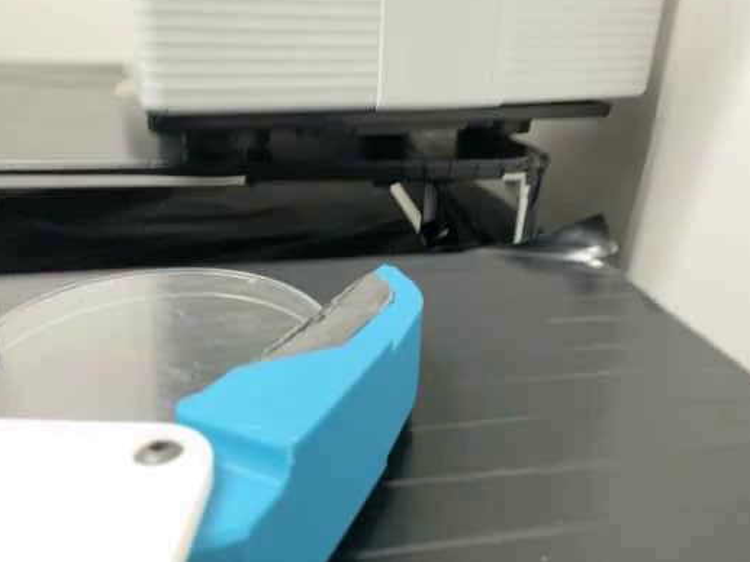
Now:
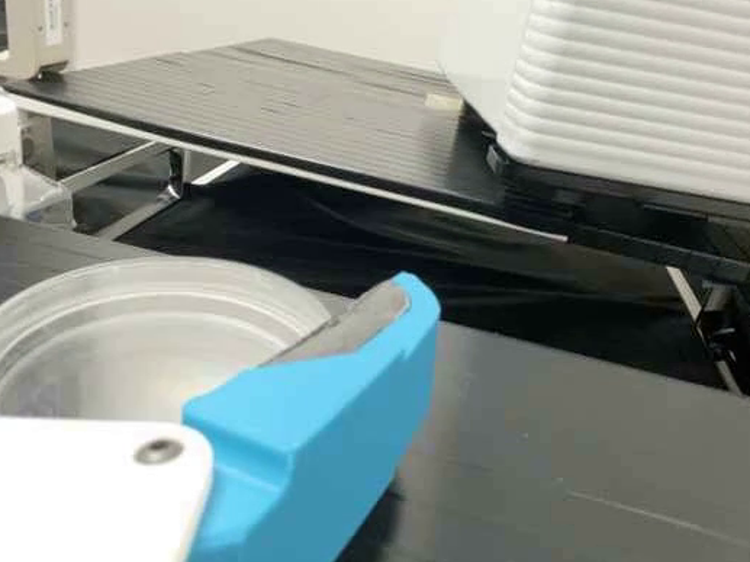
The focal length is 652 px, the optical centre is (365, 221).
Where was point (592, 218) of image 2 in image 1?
[266, 158]
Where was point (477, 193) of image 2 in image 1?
[155, 161]
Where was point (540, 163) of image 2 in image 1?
[173, 111]
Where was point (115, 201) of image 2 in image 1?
out of view
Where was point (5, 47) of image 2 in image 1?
out of view
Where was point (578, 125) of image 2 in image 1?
[199, 69]
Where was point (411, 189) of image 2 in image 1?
[83, 173]
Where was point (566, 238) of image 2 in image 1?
[244, 178]
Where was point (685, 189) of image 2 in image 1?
[313, 107]
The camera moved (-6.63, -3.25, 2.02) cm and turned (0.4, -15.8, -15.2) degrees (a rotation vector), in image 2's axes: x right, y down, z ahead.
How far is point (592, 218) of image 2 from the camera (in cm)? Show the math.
Same point in image 1: (266, 158)
Lens distortion: small
With the camera's turn undone = (266, 158) rotated by (-0.4, 15.8, 15.2) degrees = (464, 163)
Parallax in x = 464 − 592 = -128 px
Pixels from centre = 464 − 365 = 99 px
Depth = (focal length × move right − pixels from centre × move ahead) ÷ parallax = (652 × (-6.63) − 99 × 2.02) ÷ (-128) = (-4322.76 − 199.98) ÷ (-128) = -4522.74 ÷ (-128) = 35.3 cm
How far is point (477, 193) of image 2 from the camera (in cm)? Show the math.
Same point in image 1: (155, 161)
Lens distortion: small
With the camera's turn undone = (155, 161) rotated by (-0.4, 15.8, 15.2) degrees = (361, 141)
Parallax in x = 361 − 477 = -116 px
Pixels from centre = 361 − 365 = -4 px
Depth = (focal length × move right − pixels from centre × move ahead) ÷ parallax = (652 × (-6.63) − (-4) × 2.02) ÷ (-116) = (-4322.76 − (-8.08)) ÷ (-116) = -4314.68 ÷ (-116) = 37.2 cm
